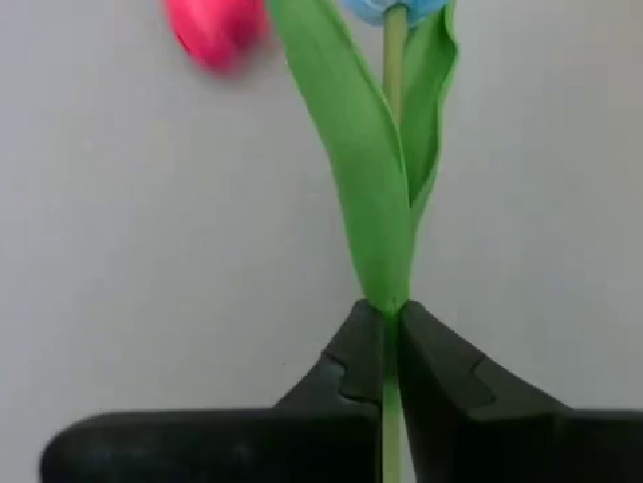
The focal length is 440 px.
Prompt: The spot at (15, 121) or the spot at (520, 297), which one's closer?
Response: spot at (520, 297)

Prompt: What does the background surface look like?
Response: It is a plain, smooth, light grey surface.

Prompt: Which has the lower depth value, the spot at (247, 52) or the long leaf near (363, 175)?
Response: long leaf near (363, 175)

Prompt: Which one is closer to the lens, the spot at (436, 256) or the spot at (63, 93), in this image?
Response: spot at (436, 256)

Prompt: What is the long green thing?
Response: It is the stem and leaves of a flower that looks artificial.

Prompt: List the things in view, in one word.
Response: Flowers

